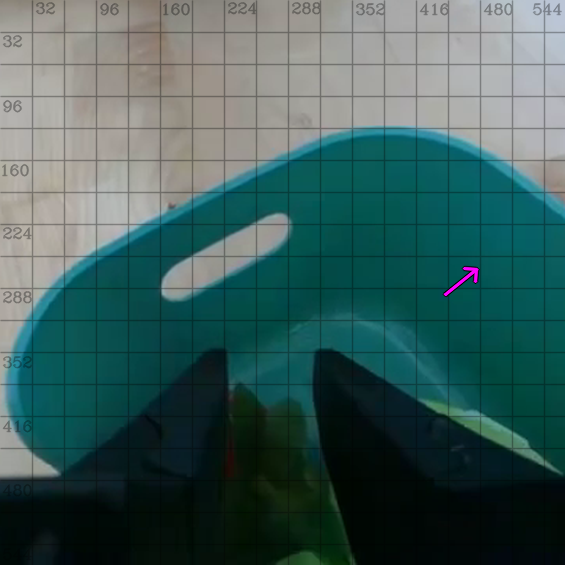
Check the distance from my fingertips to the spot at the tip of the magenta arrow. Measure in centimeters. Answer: The spot at the tip of the magenta arrow is 5.1 cm away.
